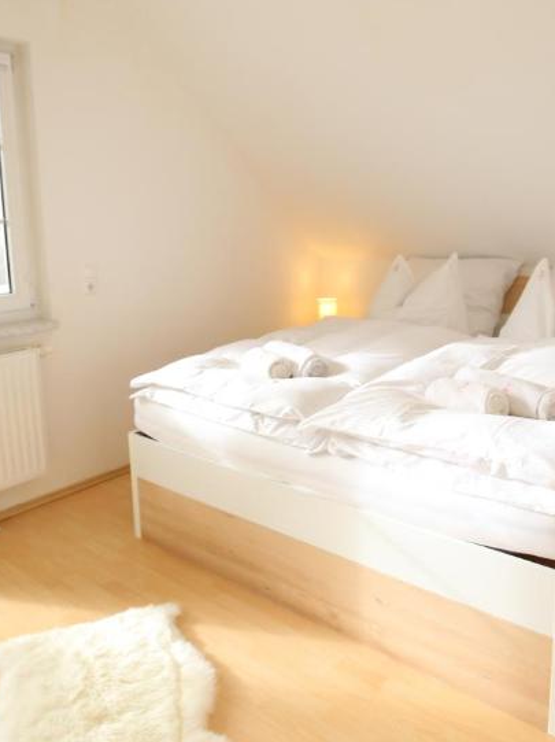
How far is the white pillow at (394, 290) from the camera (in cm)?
394.9
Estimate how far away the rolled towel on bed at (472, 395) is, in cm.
218.2
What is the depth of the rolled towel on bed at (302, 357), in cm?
265.2
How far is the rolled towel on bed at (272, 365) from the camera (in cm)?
260.7
